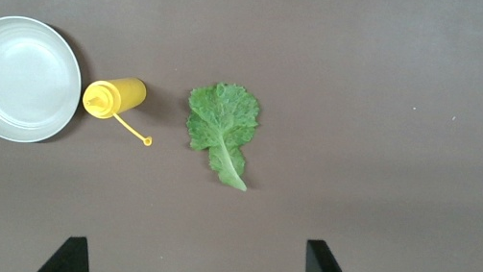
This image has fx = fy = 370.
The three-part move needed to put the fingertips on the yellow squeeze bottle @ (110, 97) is 5.1 in left, 1.7 in up and 12.3 in forward.
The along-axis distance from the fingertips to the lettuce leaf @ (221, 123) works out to 16.8 in.
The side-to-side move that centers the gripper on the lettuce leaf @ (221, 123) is 0.3 in right.
